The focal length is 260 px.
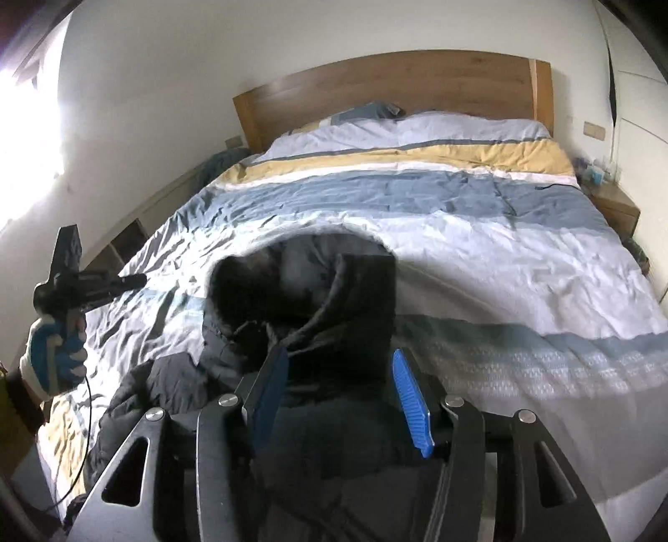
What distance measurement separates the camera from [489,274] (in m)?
0.387

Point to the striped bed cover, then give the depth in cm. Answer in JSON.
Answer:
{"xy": [501, 250], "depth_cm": 42.3}

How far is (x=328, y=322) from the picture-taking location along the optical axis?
0.923 ft

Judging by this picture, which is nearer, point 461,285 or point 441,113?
point 461,285

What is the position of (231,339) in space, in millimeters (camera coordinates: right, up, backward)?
(-138, -71, -306)

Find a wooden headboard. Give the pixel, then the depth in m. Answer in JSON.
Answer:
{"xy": [397, 84], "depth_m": 0.980}

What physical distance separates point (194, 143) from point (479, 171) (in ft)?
5.996

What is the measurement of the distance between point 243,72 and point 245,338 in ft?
5.669

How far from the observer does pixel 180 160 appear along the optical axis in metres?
1.419

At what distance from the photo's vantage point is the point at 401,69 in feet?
3.004

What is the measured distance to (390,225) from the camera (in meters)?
0.562

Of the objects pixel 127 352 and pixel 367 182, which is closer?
pixel 127 352

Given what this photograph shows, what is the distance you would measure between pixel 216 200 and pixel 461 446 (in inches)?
47.97

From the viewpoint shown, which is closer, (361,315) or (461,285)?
(361,315)

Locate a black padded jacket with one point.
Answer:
(317, 284)

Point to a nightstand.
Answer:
(618, 204)

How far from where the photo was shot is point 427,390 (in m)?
0.084

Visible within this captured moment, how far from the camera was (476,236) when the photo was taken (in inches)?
18.46

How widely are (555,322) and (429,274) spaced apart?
22.8 cm

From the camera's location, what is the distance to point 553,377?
0.228m

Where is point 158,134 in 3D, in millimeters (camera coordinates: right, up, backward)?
(-1210, 1003, -1190)
